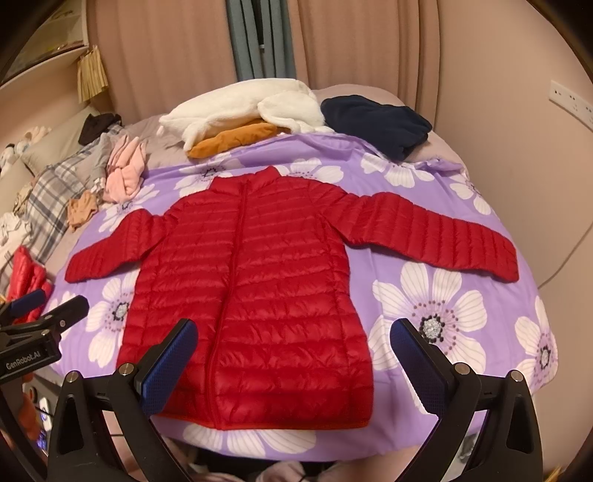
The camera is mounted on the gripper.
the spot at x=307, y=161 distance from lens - 0.626 meters
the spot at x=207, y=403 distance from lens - 0.207 meters
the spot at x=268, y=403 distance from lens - 0.218 meters
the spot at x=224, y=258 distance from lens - 0.393 meters
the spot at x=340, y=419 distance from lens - 0.206 meters
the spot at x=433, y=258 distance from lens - 0.350 meters
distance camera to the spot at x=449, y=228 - 0.382 meters
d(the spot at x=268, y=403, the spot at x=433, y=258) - 0.343 meters
